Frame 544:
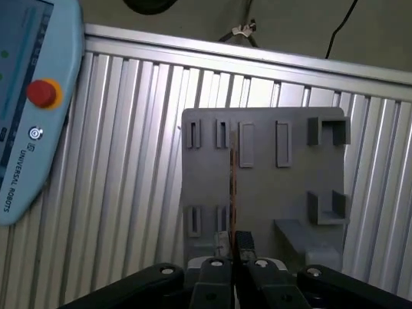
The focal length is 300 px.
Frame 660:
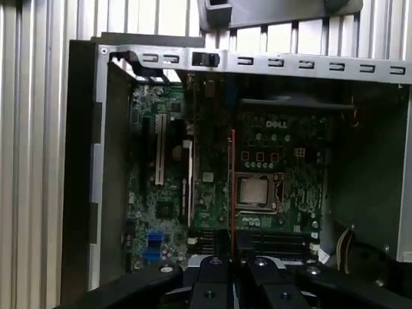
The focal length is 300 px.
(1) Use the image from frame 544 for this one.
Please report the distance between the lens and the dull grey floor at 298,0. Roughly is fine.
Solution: Close to 116 cm.
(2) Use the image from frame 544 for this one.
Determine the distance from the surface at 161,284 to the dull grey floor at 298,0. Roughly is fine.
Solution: Straight line: 129 cm.
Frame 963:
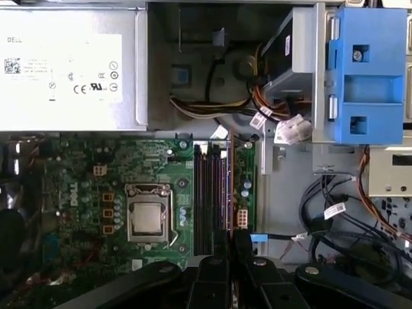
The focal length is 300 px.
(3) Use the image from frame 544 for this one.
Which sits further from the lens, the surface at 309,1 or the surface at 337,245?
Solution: I think the surface at 309,1.
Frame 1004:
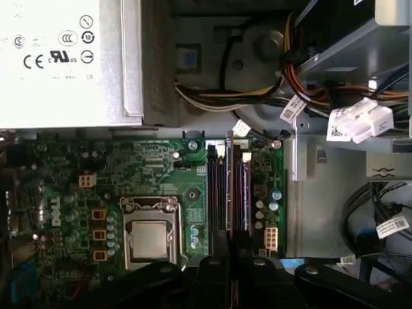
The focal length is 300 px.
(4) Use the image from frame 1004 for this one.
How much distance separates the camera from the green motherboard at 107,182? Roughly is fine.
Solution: 27 cm or so.
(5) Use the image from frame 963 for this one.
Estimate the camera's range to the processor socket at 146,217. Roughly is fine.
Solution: Depth: 34 cm.
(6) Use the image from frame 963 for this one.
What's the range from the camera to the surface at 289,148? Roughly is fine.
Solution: 35 cm, roughly.
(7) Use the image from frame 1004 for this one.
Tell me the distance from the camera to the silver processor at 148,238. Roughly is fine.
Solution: About 27 cm.
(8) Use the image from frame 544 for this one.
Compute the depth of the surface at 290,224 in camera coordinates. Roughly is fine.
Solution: I'd estimate 37 cm.
